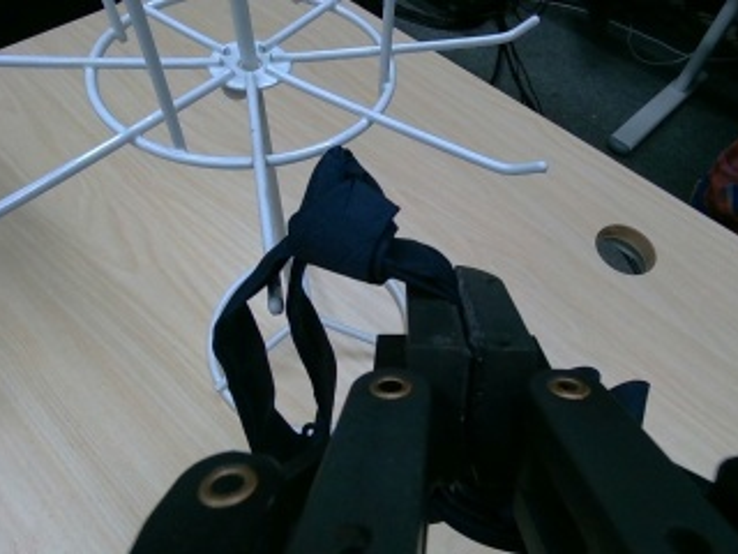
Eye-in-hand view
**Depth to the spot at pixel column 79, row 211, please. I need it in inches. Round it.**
16 in.

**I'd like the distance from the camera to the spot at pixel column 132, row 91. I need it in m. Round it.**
0.47 m.

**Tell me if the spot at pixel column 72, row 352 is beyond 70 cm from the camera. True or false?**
False.

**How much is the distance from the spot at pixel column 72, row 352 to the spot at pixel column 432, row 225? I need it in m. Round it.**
0.27 m.

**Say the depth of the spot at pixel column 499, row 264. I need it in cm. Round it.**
38 cm.

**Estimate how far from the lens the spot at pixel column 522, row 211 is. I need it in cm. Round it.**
41 cm.

